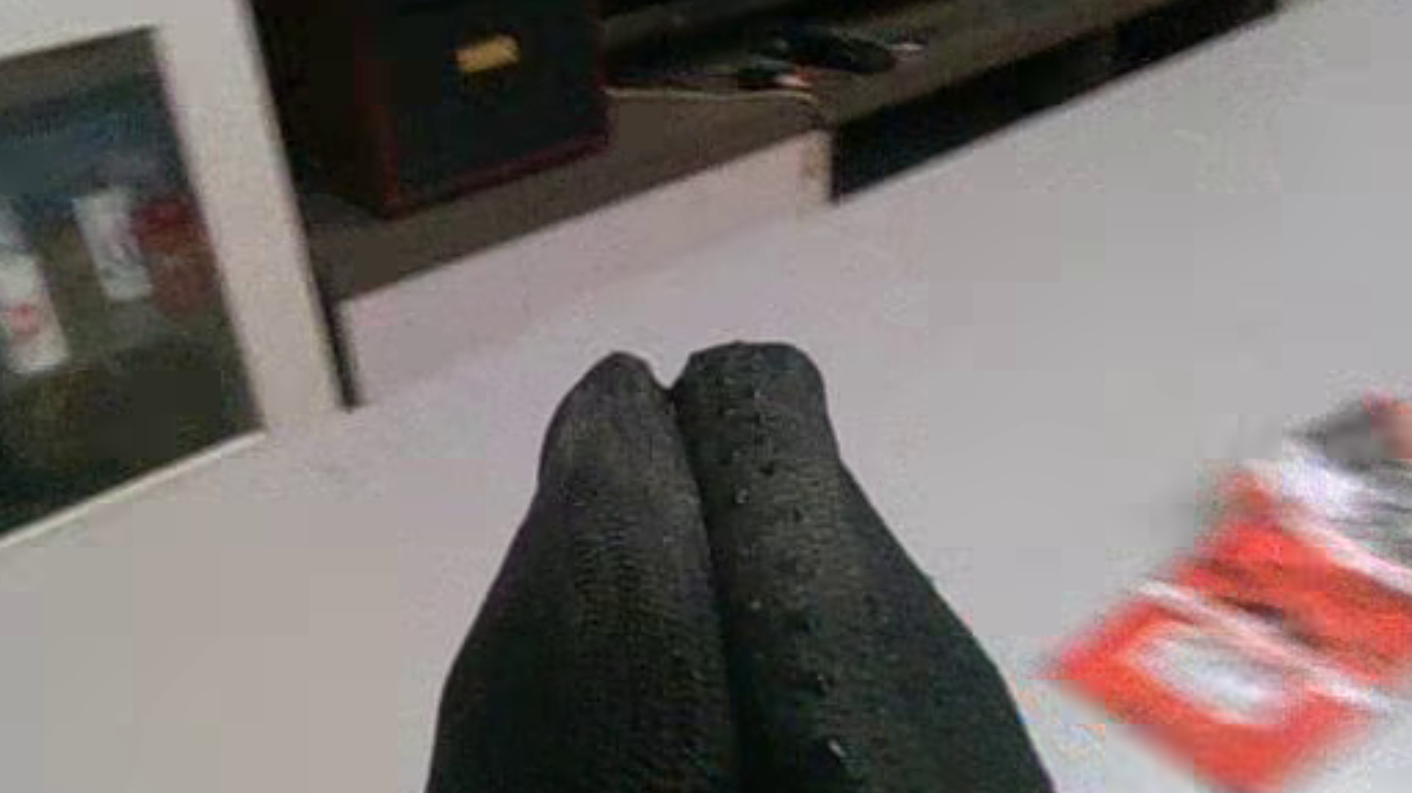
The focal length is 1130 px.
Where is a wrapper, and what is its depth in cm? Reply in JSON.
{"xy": [1280, 606], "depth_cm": 25.6}
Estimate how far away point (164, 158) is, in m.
0.79
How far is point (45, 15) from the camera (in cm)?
68.7
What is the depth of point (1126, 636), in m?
0.26
